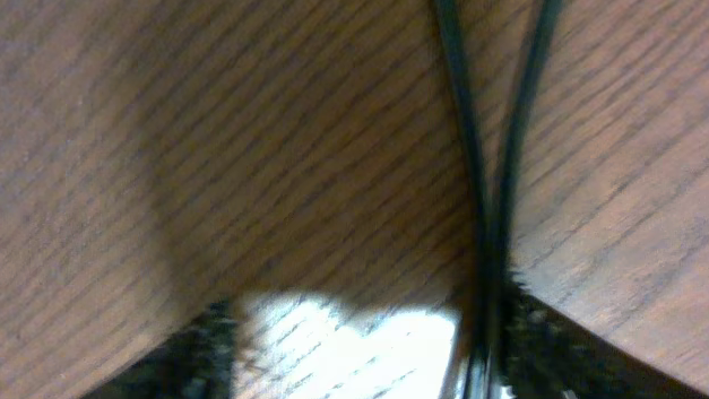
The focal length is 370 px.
The distance from the camera to the surface at (x=76, y=40) is 78 mm.
The distance from the camera to the surface at (x=61, y=170) is 85 mm.
In camera coordinates, the surface at (x=405, y=199) has a depth of 87 mm.
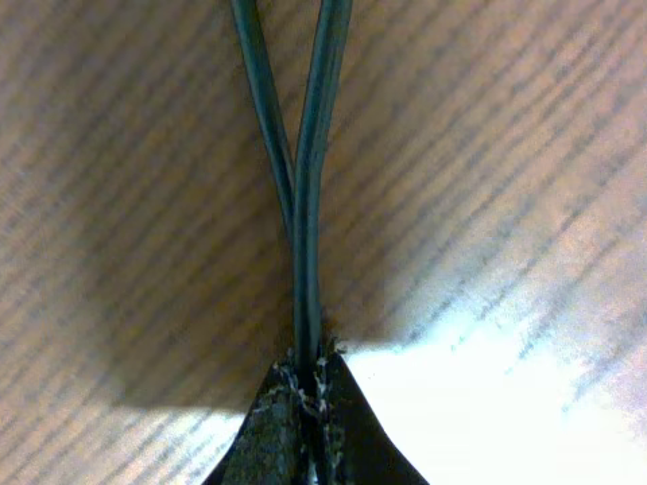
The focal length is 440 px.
The distance from the camera to the surface at (x=33, y=241) is 85 mm.
The distance from the camera to the surface at (x=28, y=148) is 81 mm.
In camera coordinates, the surface at (x=115, y=360) has a depth of 92 mm.
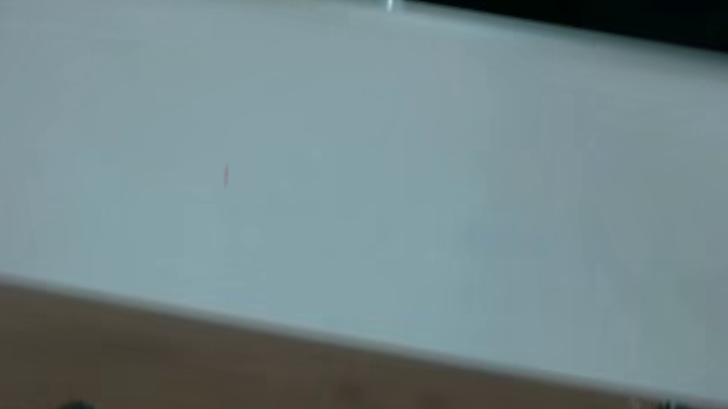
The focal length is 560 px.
The distance from the camera to the surface at (x=232, y=311) is 652 mm.
The distance from the camera to the surface at (x=160, y=57) is 610 mm.
In camera coordinates, the surface at (x=423, y=282) has a depth of 623 mm.
